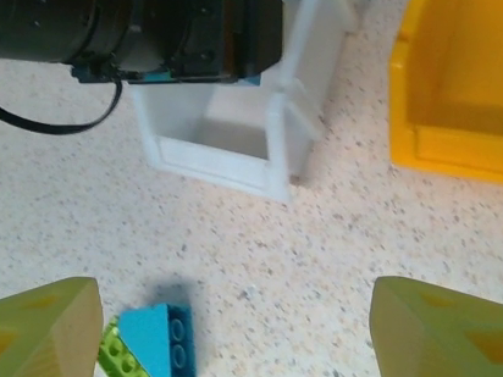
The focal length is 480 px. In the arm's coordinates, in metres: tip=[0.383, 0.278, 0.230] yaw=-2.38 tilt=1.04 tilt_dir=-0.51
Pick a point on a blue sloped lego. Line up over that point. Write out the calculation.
Blue sloped lego: pixel (155, 338)
Spot straight below the gripper: (411, 355)
Gap right in the picture ≈ -0.150 m
Gap up in the picture ≈ 0.013 m
Picture right, in the arm's axes = (cos(yaw), sin(yaw)) = (cos(-2.38), sin(-2.38)) = (-0.724, -0.690)
Picture up, in the arm's axes = (-sin(yaw), cos(yaw)) = (0.690, -0.724)
Move = gap right × picture right + gap up × picture up = -0.150 × (-0.724, -0.690) + 0.013 × (0.690, -0.724) = (0.118, 0.094) m
New position = tip + move = (0.383, 0.278) + (0.118, 0.094) = (0.501, 0.372) m
Length of the move = √(0.118² + 0.094²) = 0.151 m
Lined up to begin with (within 0.02 m)? 0.151 ≥ 0.02, so no
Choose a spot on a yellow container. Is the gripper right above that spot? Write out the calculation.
Yellow container: pixel (495, 155)
Spot straight below the gripper: (411, 355)
Gap right in the picture ≈ 0.065 m
Gap up in the picture ≈ 0.089 m
Picture right, in the arm's axes = (cos(yaw), sin(yaw)) = (cos(-2.38), sin(-2.38)) = (-0.724, -0.690)
Picture up, in the arm's axes = (-sin(yaw), cos(yaw)) = (0.690, -0.724)
Move = gap right × picture right + gap up × picture up = 0.065 × (-0.724, -0.690) + 0.089 × (0.690, -0.724) = (0.014, -0.109) m
New position = tip + move = (0.383, 0.278) + (0.014, -0.109) = (0.397, 0.169) m
Length of the move = √(0.014² + (-0.109)²) = 0.110 m
Lined up (within 0.02 m)? 0.110 ≥ 0.02, so no
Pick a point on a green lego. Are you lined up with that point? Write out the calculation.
Green lego: pixel (119, 365)
Spot straight below the gripper: (411, 355)
Gap right in the picture ≈ -0.194 m
Gap up in the picture ≈ -0.001 m
Picture right, in the arm's axes = (cos(yaw), sin(yaw)) = (cos(-2.38), sin(-2.38)) = (-0.724, -0.690)
Picture up, in the arm's axes = (-sin(yaw), cos(yaw)) = (0.690, -0.724)
Move = gap right × picture right + gap up × picture up = -0.194 × (-0.724, -0.690) + (-0.001) × (0.690, -0.724) = (0.140, 0.135) m
New position = tip + move = (0.383, 0.278) + (0.140, 0.135) = (0.523, 0.413) m
Length of the move = √(0.140² + 0.135²) = 0.194 m
Lined up (within 0.02 m)? 0.194 ≥ 0.02, so no
